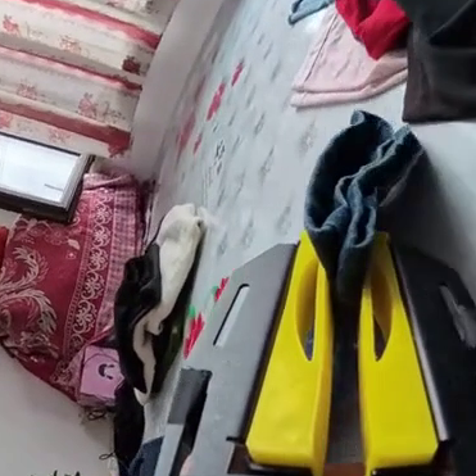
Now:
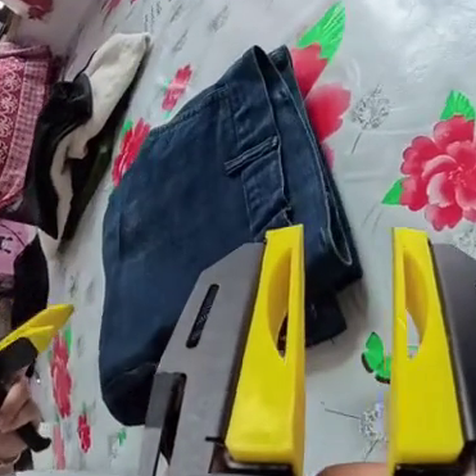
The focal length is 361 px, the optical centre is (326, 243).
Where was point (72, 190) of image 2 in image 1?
[154, 358]
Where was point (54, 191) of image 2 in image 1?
[139, 359]
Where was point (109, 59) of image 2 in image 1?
[172, 237]
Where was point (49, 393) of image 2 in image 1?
out of view
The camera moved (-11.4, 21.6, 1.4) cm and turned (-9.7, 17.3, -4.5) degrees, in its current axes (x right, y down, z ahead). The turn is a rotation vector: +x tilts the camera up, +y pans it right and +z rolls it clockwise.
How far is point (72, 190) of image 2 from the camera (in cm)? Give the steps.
In image 1: (154, 358)
Lens distortion: too large to triangulate
Depth ≈ 63.9 cm
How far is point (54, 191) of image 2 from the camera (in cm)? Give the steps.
In image 1: (139, 359)
Lens distortion: too large to triangulate
Depth ≈ 61.7 cm
